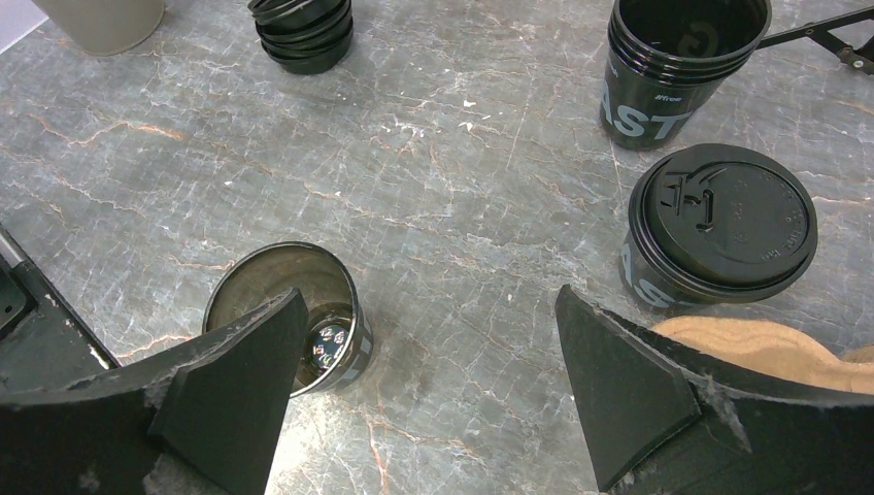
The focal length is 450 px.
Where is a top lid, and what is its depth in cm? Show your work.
Location: (730, 216)
Opposite edges: (644, 216), (814, 216)
Apparent size = 814 - 644 = 170 px
Actual size ≈ 8.2 cm
Depth = focal length * actual size / apparent size = 450 * 8.2 / 170 = 21.7 cm
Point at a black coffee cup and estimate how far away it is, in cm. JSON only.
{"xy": [683, 41], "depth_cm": 32.4}
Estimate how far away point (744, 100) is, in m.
0.37
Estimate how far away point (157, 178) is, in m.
0.41
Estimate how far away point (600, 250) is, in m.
0.33
